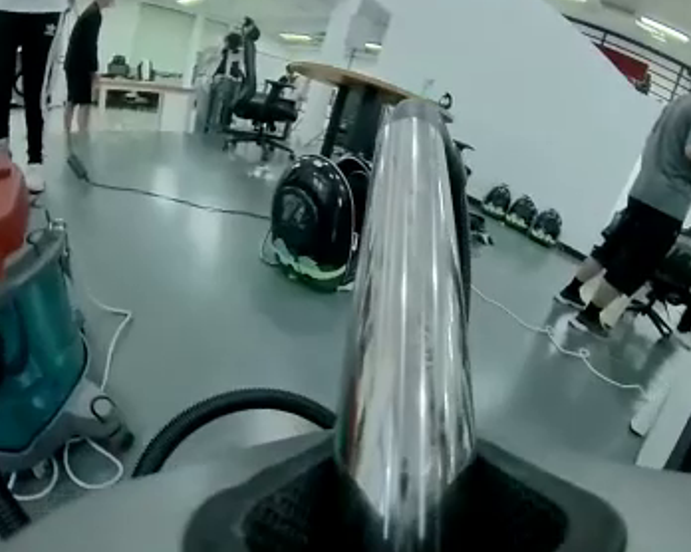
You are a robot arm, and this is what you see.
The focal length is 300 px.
Input: Of the spot at (537, 96) and the spot at (566, 280), which one is farther from the camera?
Output: The spot at (537, 96).
Input: What depth does the camera see the spot at (570, 425) at (centimeters)? No need to be exact. Say it as you would aloud.
Output: Seventy centimetres.
Input: What distance separates the spot at (191, 36) from the spot at (513, 46) (centimeters)? No need to be exact. Say it as you would aloud.
Output: Seven hundred eighteen centimetres.
Input: Tell me: the spot at (630, 141) or the spot at (191, 36), which is nearer the camera?
Output: The spot at (630, 141).
Input: How far does the spot at (505, 80) lie from the point of view of this shot (centimeters)? No need to be exact. Say it as you would aloud.
Output: Three hundred seven centimetres.
Input: What is the depth value of the spot at (513, 46) (centimeters)? No need to be exact. Say it as you would aloud.
Output: Two hundred eighty-nine centimetres.
Input: In the actual world, the spot at (505, 80) is how far from the spot at (537, 96) (centimeters)? No need to be exact. Say it as you would aloud.
Output: Forty-six centimetres.
